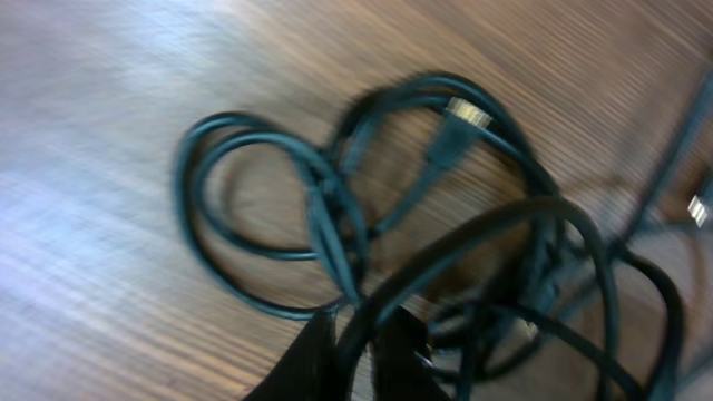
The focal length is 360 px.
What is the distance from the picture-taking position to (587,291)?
0.602 feet

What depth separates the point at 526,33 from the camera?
0.15 metres

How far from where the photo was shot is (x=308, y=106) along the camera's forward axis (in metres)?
0.15

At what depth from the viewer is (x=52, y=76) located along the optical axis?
0.456 ft

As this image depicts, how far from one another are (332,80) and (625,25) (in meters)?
0.13

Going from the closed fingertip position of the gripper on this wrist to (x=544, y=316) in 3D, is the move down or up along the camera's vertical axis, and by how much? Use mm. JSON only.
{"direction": "down", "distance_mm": 22}

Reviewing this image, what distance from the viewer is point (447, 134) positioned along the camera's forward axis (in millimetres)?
154

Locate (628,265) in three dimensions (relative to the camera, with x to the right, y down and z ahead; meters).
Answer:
(0.140, 0.033, 0.184)

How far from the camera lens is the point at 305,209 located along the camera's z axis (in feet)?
0.53

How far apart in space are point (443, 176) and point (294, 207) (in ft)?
0.22

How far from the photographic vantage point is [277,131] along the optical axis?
5.85 inches

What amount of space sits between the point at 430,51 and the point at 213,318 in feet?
0.51

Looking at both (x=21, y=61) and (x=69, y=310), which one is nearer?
(x=21, y=61)

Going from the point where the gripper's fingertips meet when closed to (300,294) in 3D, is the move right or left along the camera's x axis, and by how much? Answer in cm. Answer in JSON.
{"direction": "left", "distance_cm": 2.6}

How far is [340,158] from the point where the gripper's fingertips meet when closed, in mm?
80

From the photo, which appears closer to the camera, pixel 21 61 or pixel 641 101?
pixel 21 61

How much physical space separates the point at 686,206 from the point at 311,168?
7.36 inches

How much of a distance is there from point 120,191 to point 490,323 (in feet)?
0.59

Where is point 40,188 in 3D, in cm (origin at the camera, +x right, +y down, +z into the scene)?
(-13.1, -0.5, 14.9)

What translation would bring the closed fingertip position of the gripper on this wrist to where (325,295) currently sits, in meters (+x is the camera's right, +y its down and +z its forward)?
(-0.014, 0.011, 0.077)

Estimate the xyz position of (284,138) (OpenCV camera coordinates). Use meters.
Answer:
(-0.030, -0.026, 0.148)

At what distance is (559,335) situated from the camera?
17.8 cm

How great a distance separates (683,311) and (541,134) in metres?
0.13

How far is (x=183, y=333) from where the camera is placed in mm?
170
